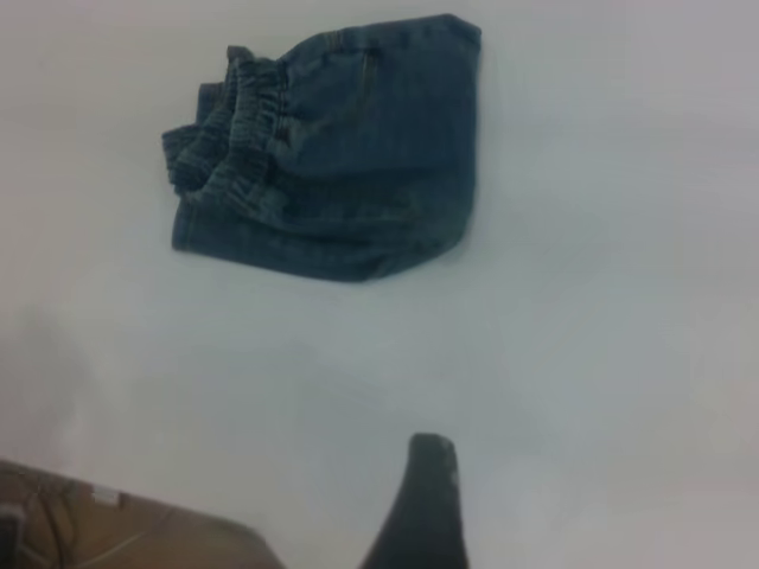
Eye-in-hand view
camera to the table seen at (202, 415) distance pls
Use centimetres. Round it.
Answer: 60cm
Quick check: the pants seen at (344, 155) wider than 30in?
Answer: nope
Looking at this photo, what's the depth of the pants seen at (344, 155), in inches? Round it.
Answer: 24in
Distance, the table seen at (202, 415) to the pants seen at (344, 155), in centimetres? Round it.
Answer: 25cm
